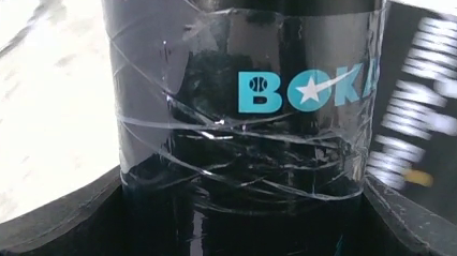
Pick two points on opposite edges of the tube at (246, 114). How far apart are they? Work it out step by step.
Real size ≈ 5.6 cm
Opposite edges: (117, 114), (372, 114)
Apparent size = 372 - 117 = 255 px
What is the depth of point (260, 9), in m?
0.071
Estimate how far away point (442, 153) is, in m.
0.271
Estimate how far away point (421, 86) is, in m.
0.276
